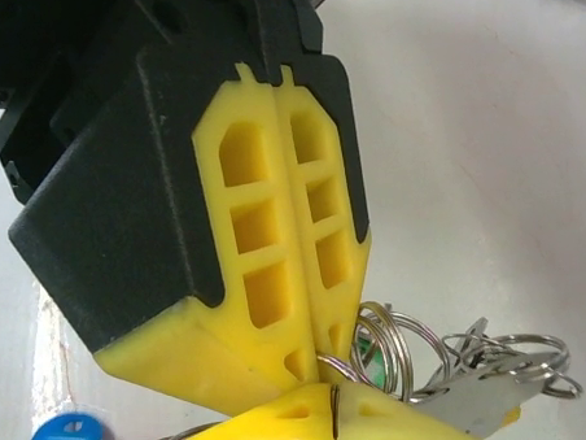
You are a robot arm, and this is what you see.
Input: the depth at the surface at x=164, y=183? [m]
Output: 0.072 meters or so.
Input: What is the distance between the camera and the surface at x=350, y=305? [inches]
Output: 4.0 inches, roughly.
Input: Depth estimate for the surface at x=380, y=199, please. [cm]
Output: It's about 23.3 centimeters away.
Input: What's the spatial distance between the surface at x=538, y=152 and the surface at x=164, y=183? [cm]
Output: 22.7 centimeters
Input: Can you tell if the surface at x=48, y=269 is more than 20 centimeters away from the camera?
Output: Nope.
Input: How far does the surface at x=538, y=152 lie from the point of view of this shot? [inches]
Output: I'd estimate 9.7 inches.
